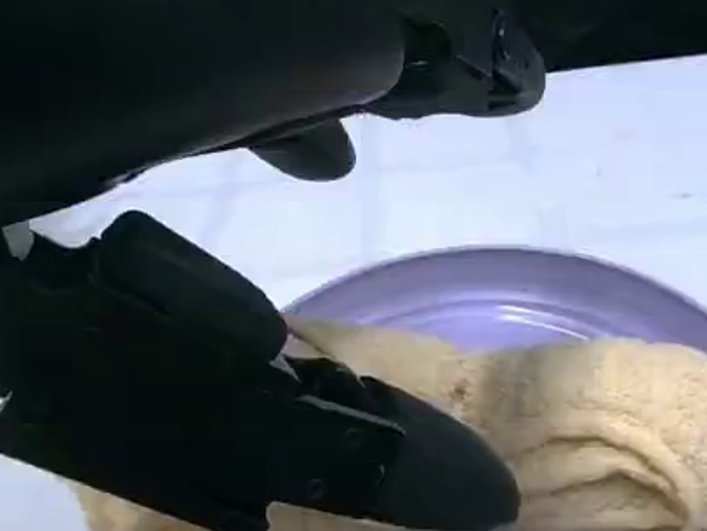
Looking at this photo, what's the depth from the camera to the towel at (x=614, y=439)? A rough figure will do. The camera is 15 centimetres from the towel at (x=614, y=439).
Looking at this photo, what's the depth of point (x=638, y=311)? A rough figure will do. The camera is 25 centimetres from point (x=638, y=311).
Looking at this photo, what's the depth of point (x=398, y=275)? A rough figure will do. The camera is 28 centimetres from point (x=398, y=275).
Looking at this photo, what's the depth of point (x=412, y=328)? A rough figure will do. The camera is 28 centimetres from point (x=412, y=328).
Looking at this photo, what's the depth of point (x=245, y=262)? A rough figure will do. The camera is 36 centimetres from point (x=245, y=262).
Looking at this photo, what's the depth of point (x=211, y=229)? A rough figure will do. The camera is 39 centimetres from point (x=211, y=229).
